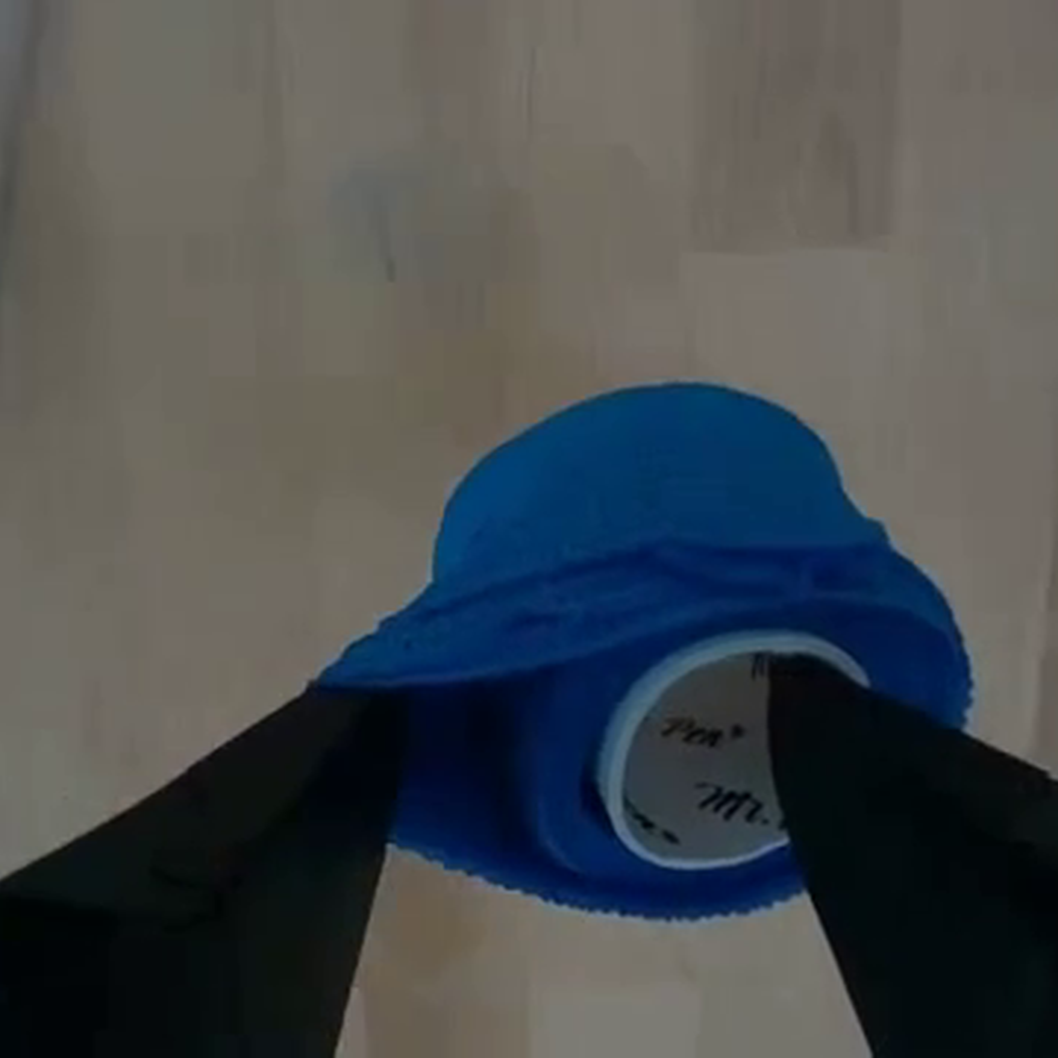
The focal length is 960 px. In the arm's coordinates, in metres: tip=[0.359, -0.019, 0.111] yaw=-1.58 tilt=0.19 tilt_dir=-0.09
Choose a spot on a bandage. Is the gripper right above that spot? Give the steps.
Bandage: pixel (653, 662)
Going straight down, the gripper lands at: (584, 702)
Offset right in the image ≈ 0.005 m
Offset up in the image ≈ 0.009 m
Image right, in the arm's axes = (cos(yaw), sin(yaw)) = (cos(-1.58), sin(-1.58)) = (-0.009, -1.000)
Image up, in the arm's axes = (-sin(yaw), cos(yaw)) = (1.000, -0.009)
Move = offset right × image right + offset up × image up = 0.005 × (-0.009, -1.000) + 0.009 × (1.000, -0.009) = (0.009, -0.005) m
New position = tip + move = (0.359, -0.019) + (0.009, -0.005) = (0.368, -0.024) m
Length of the move = √(0.009² + (-0.005)²) = 0.010 m
Lined up (within 0.02 m)? 0.010 < 0.02, so yes
